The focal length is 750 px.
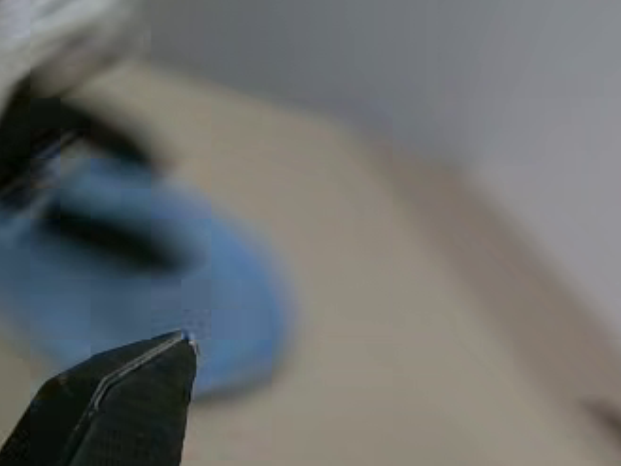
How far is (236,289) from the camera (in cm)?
49.8

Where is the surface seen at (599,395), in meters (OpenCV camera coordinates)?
(0.258, 0.144, 0.634)

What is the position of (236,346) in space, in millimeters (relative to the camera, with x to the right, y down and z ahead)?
(-43, 68, 448)

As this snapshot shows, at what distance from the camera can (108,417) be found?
75mm

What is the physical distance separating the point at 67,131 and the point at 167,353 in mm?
285

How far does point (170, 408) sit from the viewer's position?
0.311ft

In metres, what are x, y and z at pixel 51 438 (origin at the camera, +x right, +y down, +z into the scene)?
(-0.024, 0.019, 0.069)

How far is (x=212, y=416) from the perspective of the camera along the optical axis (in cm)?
40.1

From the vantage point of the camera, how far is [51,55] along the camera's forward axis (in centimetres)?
34.3

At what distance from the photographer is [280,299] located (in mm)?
518

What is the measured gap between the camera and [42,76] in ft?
1.150

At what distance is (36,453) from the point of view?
0.068 meters

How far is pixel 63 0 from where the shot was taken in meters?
0.338
